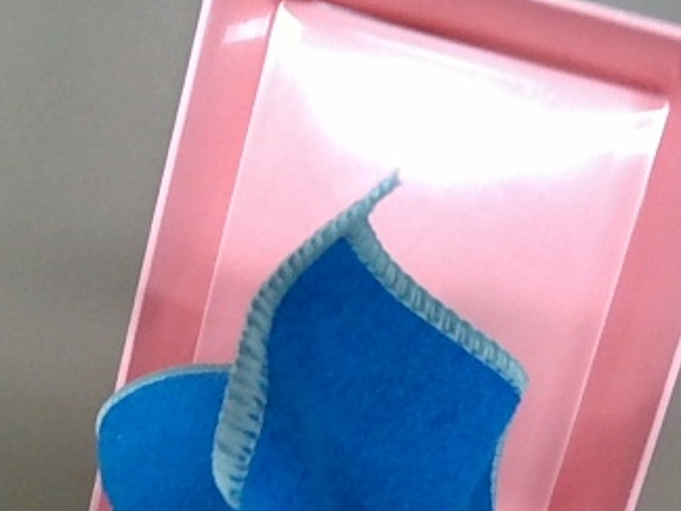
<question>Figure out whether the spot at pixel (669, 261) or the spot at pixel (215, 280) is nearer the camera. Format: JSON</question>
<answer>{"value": "spot at pixel (669, 261)"}</answer>
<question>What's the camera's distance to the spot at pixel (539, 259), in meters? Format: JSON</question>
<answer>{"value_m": 0.445}</answer>
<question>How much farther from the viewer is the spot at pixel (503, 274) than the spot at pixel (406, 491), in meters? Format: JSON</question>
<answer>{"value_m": 0.301}</answer>
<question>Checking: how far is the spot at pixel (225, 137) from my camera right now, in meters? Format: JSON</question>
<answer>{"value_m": 0.419}</answer>
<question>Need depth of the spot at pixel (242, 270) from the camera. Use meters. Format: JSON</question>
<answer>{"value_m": 0.460}</answer>
